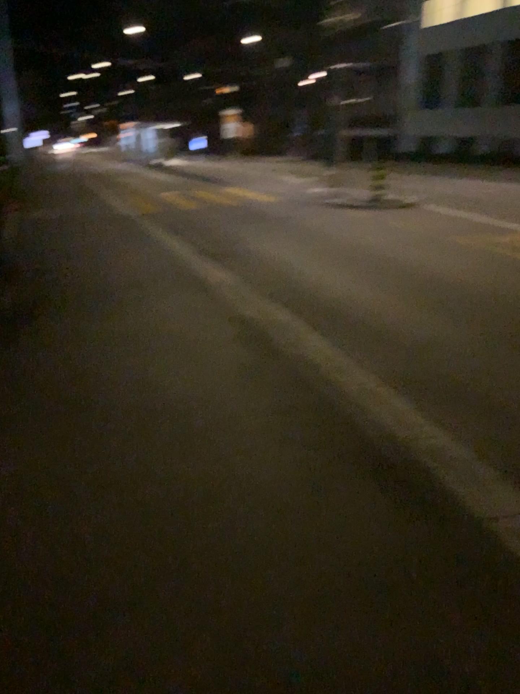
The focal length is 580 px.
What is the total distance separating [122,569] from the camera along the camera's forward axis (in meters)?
2.13

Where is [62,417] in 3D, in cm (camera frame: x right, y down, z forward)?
(-112, 44, 330)

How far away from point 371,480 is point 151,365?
1.93m

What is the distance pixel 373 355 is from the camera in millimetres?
4621

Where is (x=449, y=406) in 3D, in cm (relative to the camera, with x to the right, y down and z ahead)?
(125, 44, 383)

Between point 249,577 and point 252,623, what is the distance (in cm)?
22

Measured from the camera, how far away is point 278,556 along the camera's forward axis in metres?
2.24

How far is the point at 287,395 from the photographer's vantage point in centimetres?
375

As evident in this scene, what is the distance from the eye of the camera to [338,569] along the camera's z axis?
2.18 m

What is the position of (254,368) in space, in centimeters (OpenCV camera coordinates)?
(-3, 21, 419)

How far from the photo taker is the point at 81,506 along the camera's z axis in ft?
8.16

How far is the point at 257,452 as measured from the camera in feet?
9.87

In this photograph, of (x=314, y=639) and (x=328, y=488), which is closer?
(x=314, y=639)

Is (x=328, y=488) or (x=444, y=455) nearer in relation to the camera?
(x=328, y=488)

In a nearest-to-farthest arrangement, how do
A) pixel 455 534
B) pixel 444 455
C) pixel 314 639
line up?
pixel 314 639
pixel 455 534
pixel 444 455

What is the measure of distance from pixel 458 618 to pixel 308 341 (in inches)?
120

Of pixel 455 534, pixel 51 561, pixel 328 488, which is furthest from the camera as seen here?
pixel 328 488

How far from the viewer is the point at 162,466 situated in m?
2.84

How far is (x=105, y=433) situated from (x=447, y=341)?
3.07 m

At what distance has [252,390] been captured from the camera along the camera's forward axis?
3809mm

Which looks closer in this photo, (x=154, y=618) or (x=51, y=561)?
(x=154, y=618)

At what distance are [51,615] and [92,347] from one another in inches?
107

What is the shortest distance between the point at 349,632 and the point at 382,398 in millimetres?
2086
